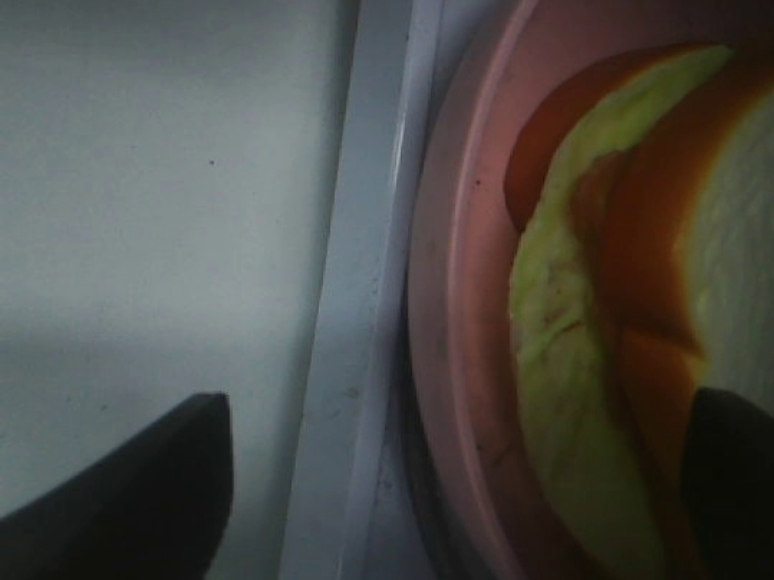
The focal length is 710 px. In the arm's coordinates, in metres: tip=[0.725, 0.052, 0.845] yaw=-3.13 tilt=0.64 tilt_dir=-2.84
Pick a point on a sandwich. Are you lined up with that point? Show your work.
Sandwich: at (718, 270)
Where the gripper would land if lowered straight down: (241, 312)
Offset right in the picture ≈ 0.069 m
Offset up in the picture ≈ 0.021 m
Picture right, in the arm's axes = (cos(yaw), sin(yaw)) = (cos(-3.13), sin(-3.13)) = (-1.000, -0.012)
Picture up, in the arm's axes = (-sin(yaw), cos(yaw)) = (0.012, -1.000)
Move = offset right * picture right + offset up * picture up = 0.069 * (-1.000, -0.012) + 0.021 * (0.012, -1.000) = (-0.069, -0.022) m
New position = tip + move = (0.725, 0.052) + (-0.069, -0.022) = (0.656, 0.030) m
Distance to move = sqrt((-0.069)^2 + (-0.022)^2) = 0.072 m
Lined up (within 0.02 m)? 0.072 >= 0.02, so no
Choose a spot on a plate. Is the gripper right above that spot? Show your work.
Plate: at (460, 227)
Where the gripper would land if lowered straight down: (241, 312)
Offset right in the picture ≈ 0.010 m
Offset up in the picture ≈ 0.034 m
Picture right, in the arm's axes = (cos(yaw), sin(yaw)) = (cos(-3.13), sin(-3.13)) = (-1.000, -0.012)
Picture up, in the arm's axes = (-sin(yaw), cos(yaw)) = (0.012, -1.000)
Move = offset right * picture right + offset up * picture up = 0.010 * (-1.000, -0.012) + 0.034 * (0.012, -1.000) = (-0.010, -0.034) m
New position = tip + move = (0.725, 0.052) + (-0.010, -0.034) = (0.715, 0.018) m
Distance to move = sqrt((-0.010)^2 + (-0.034)^2) = 0.035 m
Lined up (within 0.02 m)? 0.035 >= 0.02, so no
